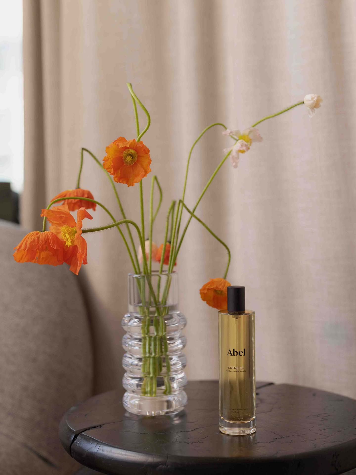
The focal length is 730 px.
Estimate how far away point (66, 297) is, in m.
1.257
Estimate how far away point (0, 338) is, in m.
1.141
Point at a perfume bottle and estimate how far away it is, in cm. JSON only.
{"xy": [237, 367], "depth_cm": 82.7}
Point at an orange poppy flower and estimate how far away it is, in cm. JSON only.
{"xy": [69, 234], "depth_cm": 80.3}
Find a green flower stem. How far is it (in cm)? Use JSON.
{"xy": [164, 311], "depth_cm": 91.5}
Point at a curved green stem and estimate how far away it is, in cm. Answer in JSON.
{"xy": [186, 177], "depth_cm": 89.1}
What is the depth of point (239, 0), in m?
1.125
